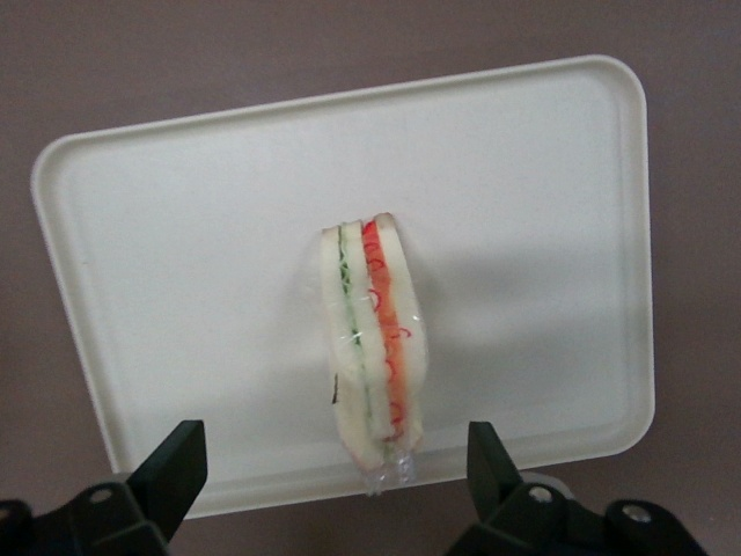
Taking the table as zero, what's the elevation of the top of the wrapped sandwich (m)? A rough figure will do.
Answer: 0.08
